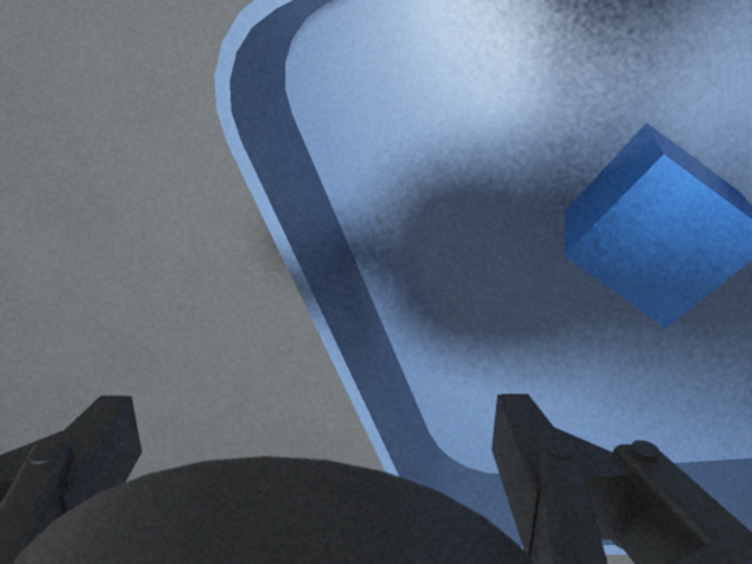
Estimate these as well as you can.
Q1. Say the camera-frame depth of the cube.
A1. 5.9 inches

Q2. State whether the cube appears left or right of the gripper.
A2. right

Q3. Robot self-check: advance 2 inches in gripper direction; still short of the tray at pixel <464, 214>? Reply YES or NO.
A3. YES

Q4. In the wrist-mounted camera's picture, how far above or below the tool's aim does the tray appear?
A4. up: 0.8 inches

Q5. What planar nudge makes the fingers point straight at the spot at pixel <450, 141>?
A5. right: 1.6 inches, up: 1.8 inches

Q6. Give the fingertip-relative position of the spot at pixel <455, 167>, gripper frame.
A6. right: 1.7 inches, up: 1.5 inches, forward: 3.7 inches

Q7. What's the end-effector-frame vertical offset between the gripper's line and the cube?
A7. up: 1.2 inches

